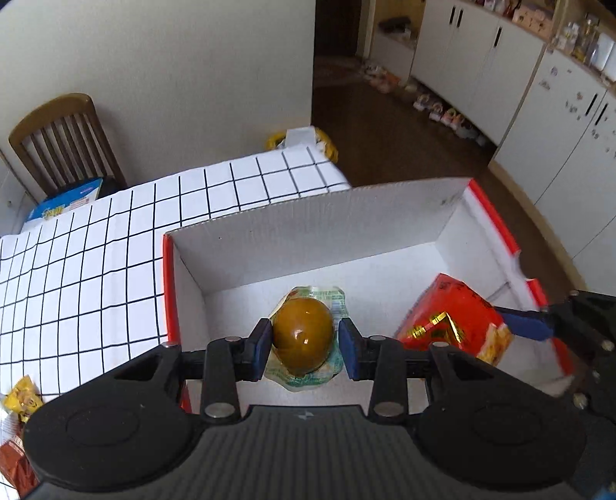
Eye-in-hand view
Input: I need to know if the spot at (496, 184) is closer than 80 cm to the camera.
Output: no
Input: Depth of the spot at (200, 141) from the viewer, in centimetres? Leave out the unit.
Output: 101.9
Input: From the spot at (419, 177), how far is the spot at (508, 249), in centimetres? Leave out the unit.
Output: 141.5
